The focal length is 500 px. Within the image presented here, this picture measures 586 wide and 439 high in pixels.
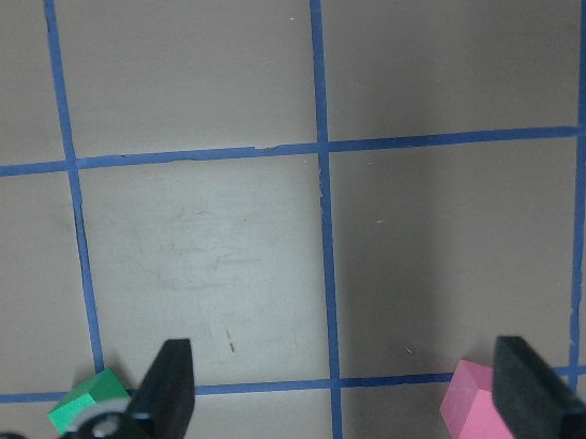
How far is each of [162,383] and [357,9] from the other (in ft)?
1.334

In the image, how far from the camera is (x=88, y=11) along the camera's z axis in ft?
1.493

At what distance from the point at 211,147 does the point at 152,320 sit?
0.183 metres

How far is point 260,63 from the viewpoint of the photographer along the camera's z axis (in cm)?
45.6

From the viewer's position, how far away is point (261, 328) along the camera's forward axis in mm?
499

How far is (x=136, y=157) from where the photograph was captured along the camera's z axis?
47.5cm

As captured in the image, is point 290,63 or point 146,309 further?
point 146,309

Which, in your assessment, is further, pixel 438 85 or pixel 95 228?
pixel 95 228

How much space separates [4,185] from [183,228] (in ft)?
0.574

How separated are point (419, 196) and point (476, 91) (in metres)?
0.107

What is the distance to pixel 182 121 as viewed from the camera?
1.536ft

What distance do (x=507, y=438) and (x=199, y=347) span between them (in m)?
0.302

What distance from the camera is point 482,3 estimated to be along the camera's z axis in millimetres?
439

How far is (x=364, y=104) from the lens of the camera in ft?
1.503

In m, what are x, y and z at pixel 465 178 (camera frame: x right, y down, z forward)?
(0.161, -0.039, 0.466)

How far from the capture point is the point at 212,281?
49.3 cm

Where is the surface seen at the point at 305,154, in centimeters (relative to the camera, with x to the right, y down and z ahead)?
(1.2, -6.0, 46.8)

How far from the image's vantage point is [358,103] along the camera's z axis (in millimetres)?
459

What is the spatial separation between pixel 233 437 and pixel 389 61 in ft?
1.327

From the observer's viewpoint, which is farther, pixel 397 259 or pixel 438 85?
pixel 397 259

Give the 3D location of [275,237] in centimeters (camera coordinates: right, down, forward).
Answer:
(-1.6, 1.7, 48.3)
